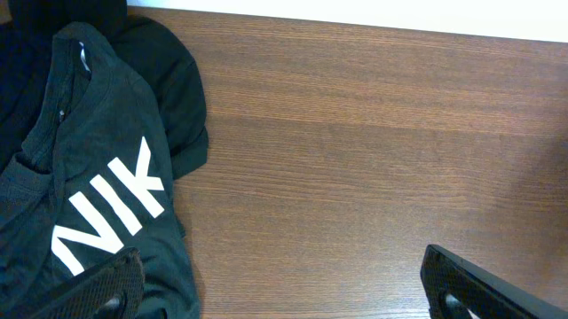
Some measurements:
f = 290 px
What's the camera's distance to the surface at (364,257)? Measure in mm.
367 millimeters
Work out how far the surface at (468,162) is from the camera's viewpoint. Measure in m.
0.395 meters
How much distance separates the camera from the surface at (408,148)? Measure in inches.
15.5 inches
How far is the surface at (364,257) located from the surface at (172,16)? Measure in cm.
41.9 centimeters
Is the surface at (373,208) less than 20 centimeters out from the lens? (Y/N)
N
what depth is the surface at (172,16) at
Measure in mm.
403 millimeters
